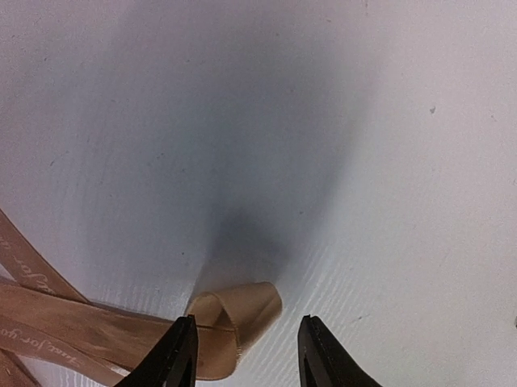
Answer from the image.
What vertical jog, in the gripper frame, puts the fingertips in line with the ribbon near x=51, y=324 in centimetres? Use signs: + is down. +2.0
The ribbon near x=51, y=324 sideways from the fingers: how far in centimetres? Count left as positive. +10.2
